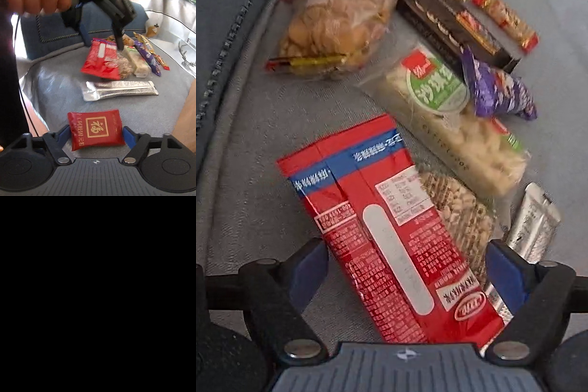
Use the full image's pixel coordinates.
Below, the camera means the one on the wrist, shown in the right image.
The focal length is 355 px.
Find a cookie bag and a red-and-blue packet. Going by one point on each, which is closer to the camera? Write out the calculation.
Cookie bag: at (334, 27), depth ≈ 18.9 cm
Red-and-blue packet: at (382, 222), depth ≈ 16.0 cm
Compare the depths: 16.0 < 18.9
Closer: red-and-blue packet
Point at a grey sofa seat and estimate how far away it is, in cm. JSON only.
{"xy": [252, 175], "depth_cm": 19.1}
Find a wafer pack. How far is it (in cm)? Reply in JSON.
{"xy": [462, 213], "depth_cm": 20.0}
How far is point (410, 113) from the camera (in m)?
0.21
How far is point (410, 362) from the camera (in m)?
0.06
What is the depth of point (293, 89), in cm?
21.3
